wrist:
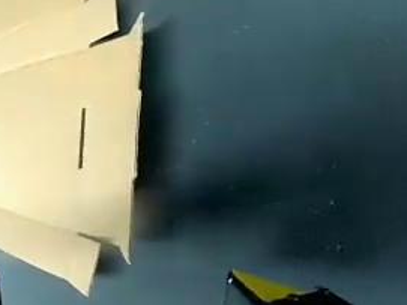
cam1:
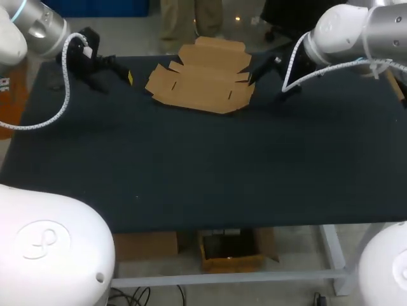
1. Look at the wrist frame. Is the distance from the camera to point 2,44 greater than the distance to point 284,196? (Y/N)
Y
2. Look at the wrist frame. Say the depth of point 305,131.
15.7 cm
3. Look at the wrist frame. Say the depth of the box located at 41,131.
23.4 cm
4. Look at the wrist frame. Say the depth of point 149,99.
19.5 cm
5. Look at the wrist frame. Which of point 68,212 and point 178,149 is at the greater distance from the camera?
point 68,212
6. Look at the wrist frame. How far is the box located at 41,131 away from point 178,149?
12.7 cm
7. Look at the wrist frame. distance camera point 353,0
14.5 cm
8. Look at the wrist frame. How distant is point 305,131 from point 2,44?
29.9 cm
